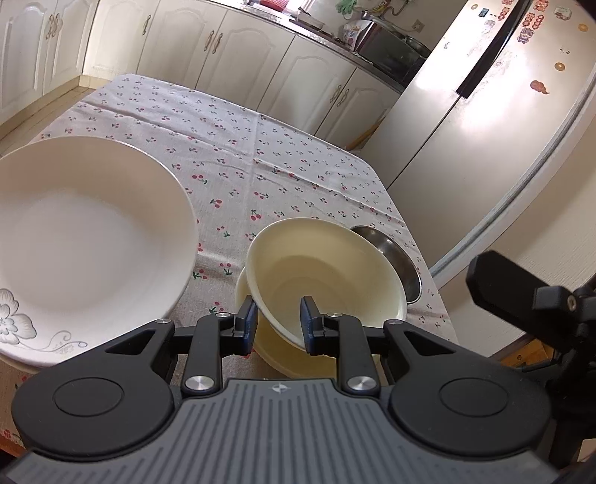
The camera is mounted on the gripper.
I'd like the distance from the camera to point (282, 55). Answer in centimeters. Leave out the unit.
118.4
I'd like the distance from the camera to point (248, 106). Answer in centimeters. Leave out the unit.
138.0
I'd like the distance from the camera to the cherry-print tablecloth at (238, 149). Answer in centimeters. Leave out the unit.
33.2
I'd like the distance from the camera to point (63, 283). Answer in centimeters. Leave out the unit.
12.0
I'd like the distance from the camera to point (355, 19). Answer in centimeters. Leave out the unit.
133.5
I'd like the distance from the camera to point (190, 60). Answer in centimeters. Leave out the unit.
115.0
